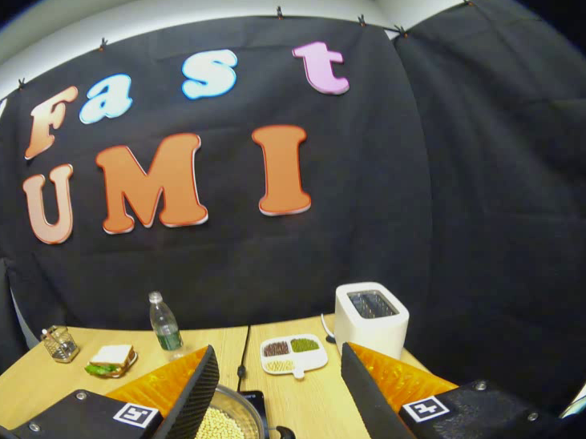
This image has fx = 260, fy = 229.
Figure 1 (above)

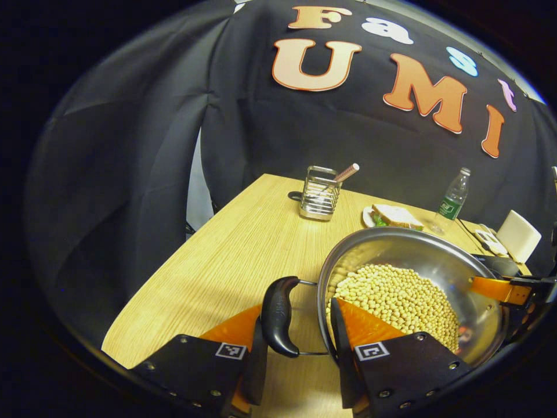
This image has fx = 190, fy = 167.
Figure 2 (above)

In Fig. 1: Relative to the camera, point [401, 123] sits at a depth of 83 cm.
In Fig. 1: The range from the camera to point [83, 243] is 65 cm.
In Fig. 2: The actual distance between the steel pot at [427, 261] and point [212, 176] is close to 79 cm.
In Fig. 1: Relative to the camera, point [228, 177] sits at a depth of 73 cm.
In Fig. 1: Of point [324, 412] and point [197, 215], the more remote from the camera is point [197, 215].
